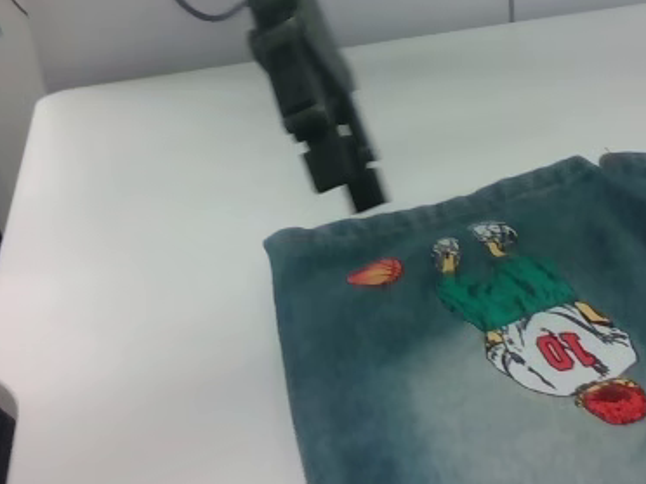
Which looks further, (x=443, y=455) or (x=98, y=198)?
(x=98, y=198)

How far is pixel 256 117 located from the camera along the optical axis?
746 mm

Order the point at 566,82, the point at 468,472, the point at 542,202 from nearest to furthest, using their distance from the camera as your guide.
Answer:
the point at 468,472 → the point at 542,202 → the point at 566,82

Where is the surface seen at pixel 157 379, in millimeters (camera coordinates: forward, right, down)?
(467, -72, 59)

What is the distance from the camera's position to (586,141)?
64.0 centimetres

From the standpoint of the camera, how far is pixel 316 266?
53.6 centimetres

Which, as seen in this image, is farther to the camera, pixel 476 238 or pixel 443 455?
pixel 476 238

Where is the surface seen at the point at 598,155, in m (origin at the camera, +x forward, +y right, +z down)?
(0.619, 0.164, -0.052)

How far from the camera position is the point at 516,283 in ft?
1.648

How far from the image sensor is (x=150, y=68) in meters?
0.865

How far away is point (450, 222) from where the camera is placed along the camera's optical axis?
564 mm

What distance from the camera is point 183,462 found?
1.359ft

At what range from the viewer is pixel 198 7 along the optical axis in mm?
840

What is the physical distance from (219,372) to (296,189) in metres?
0.186

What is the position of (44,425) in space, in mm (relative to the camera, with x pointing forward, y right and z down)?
(448, -115, 76)

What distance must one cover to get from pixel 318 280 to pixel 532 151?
0.612 feet

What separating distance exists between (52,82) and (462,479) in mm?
592

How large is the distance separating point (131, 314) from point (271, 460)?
0.460 ft

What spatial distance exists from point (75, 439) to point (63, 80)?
0.490m

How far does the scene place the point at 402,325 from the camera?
1.579ft

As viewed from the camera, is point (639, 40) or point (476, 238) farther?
point (639, 40)

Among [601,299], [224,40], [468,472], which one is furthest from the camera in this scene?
[224,40]
